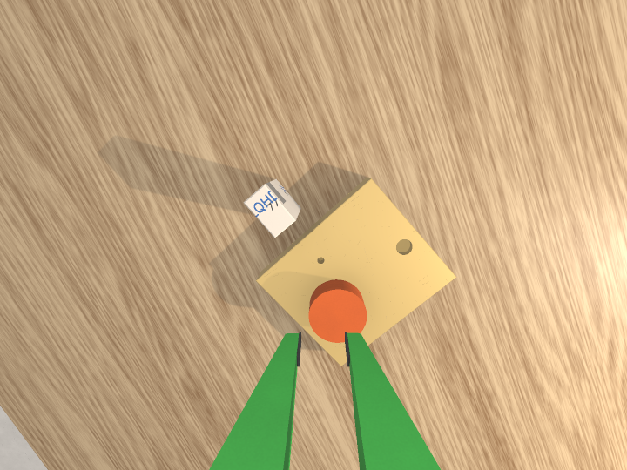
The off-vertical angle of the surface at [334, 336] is 90 deg.
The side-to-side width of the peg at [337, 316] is 42 millimeters.
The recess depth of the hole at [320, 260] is 9 millimeters.
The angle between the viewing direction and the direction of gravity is 13 deg.
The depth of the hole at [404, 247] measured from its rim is 6 millimeters.
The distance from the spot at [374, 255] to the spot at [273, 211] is 87 millimeters.
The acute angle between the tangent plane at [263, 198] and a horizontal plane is 0 deg.
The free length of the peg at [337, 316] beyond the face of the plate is 20 millimeters.
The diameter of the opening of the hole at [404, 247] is 12 millimeters.
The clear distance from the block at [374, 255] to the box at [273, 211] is 17 millimeters.
